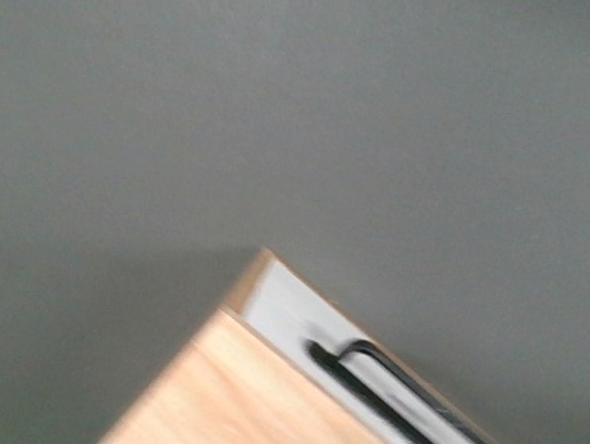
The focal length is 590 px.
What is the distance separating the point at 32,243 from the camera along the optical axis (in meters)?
0.60

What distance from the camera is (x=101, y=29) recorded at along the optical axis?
563 millimetres

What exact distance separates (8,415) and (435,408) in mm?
478

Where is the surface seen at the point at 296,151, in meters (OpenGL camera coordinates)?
(0.001, 0.065, -0.567)

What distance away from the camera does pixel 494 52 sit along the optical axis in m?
0.54

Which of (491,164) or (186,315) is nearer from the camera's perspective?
(491,164)

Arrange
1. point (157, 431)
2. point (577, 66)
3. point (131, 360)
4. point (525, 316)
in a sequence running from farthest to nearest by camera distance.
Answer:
point (131, 360)
point (525, 316)
point (577, 66)
point (157, 431)

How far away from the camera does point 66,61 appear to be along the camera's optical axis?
0.57 m

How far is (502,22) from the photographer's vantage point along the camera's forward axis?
0.53m

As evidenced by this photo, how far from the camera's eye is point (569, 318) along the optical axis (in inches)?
22.41

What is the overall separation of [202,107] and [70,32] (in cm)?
14.0

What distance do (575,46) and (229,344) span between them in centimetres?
40.2

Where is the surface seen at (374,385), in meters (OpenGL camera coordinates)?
(0.060, -0.124, -0.440)

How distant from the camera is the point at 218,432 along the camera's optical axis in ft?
1.27

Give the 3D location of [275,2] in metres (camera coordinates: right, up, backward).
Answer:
(-0.018, 0.195, -0.547)

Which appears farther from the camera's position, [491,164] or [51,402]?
[51,402]

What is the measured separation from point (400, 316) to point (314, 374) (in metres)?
0.21

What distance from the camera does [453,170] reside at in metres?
0.56

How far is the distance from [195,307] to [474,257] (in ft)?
0.92

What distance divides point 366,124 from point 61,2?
30.4cm

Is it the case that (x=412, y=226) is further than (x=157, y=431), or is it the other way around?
(x=412, y=226)

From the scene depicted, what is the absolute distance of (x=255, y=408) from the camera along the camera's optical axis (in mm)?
383

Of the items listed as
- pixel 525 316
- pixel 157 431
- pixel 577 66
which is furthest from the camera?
pixel 525 316
